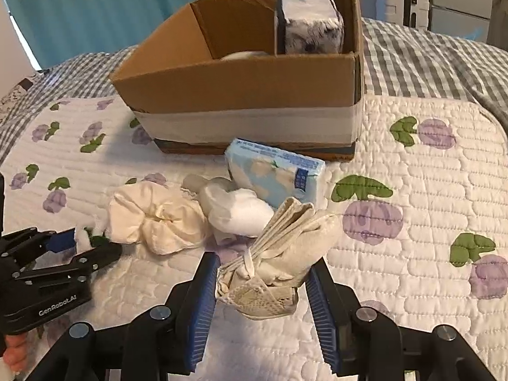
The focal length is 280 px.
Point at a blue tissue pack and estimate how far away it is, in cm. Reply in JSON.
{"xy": [276, 174], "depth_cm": 19.1}
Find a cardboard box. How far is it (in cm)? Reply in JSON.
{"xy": [246, 85], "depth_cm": 19.4}
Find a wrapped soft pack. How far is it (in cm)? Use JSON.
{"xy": [309, 22], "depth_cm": 17.1}
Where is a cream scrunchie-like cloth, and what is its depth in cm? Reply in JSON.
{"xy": [154, 220], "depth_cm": 21.7}
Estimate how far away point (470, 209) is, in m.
0.193
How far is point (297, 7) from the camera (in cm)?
18.5
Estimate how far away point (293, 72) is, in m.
0.176
